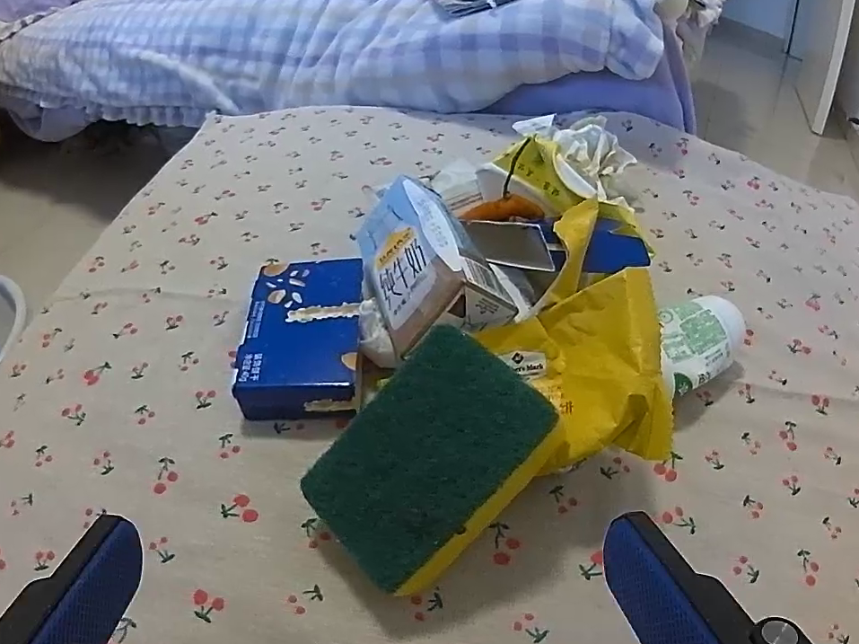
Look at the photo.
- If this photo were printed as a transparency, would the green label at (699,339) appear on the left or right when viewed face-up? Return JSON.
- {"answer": "right"}
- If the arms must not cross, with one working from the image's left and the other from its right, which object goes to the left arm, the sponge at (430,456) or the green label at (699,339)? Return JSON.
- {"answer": "the sponge"}
